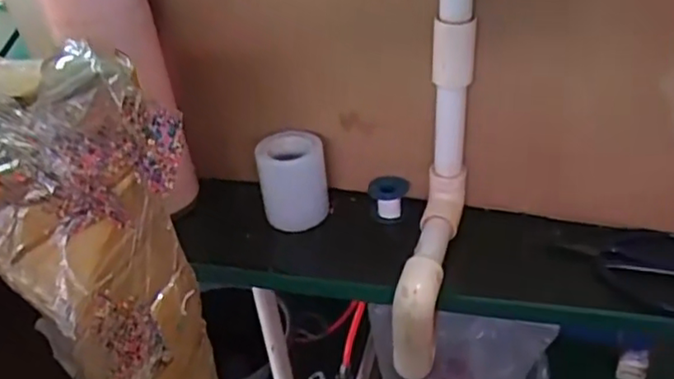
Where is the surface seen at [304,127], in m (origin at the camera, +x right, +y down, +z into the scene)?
(-0.025, -0.048, 0.499)

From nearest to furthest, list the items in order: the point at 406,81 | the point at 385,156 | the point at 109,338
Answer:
1. the point at 109,338
2. the point at 406,81
3. the point at 385,156

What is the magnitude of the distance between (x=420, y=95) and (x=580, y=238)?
15.3 centimetres

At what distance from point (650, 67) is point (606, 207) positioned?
4.92 inches

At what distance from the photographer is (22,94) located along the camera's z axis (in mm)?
270

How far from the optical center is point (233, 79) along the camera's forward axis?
19.59 inches

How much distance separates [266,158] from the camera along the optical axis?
472 millimetres

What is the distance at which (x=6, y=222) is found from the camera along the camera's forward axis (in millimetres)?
271

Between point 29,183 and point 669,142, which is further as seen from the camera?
point 669,142

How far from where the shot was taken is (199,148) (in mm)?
533

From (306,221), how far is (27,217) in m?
0.245

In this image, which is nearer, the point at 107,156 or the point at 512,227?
the point at 107,156

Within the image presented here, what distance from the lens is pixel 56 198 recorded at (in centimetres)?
27.4

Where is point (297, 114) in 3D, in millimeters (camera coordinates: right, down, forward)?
(-30, -58, 495)

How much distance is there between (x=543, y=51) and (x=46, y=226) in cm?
28.1

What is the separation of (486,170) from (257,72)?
0.185m

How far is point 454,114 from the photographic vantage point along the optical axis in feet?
1.416

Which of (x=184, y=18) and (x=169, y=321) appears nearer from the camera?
(x=169, y=321)

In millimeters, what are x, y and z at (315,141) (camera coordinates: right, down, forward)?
(-16, -36, 485)

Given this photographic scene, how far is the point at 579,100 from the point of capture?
404 mm

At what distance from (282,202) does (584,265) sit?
218 mm

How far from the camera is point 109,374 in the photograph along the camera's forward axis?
0.297 metres

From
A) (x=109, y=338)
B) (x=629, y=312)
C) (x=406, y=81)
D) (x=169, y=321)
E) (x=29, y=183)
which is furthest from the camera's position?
(x=406, y=81)
